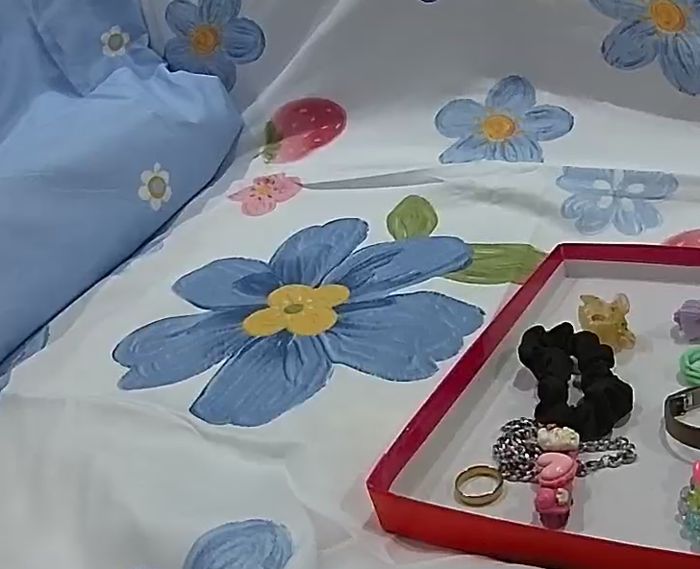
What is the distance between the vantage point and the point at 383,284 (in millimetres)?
459

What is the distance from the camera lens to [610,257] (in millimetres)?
429

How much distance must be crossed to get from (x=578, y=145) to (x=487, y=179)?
0.110 metres

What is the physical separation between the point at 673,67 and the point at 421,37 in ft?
0.913

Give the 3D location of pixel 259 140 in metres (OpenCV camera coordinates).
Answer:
(-0.121, -0.190, 0.759)

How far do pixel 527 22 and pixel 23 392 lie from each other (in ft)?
1.971

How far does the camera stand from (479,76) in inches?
25.03

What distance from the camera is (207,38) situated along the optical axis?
756 millimetres

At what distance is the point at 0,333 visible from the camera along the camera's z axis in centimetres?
47.8

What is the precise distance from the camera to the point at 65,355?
1.525 ft

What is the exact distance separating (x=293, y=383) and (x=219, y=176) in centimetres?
44.4

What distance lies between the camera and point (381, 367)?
358 mm

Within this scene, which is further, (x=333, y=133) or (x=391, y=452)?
(x=333, y=133)

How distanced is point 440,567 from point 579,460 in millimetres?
97

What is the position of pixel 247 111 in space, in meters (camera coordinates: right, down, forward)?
(-0.140, -0.233, 0.766)

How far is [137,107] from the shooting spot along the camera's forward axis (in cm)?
67.2

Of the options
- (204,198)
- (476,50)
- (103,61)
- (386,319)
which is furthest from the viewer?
(103,61)

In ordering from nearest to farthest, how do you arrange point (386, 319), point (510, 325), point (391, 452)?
point (391, 452)
point (510, 325)
point (386, 319)

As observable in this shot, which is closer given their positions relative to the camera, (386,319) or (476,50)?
(386,319)

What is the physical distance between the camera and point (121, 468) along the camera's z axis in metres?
0.304

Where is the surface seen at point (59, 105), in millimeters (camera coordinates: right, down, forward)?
(-382, -250, 691)

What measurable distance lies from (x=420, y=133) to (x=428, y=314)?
318 millimetres

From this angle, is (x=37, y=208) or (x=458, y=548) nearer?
(x=458, y=548)
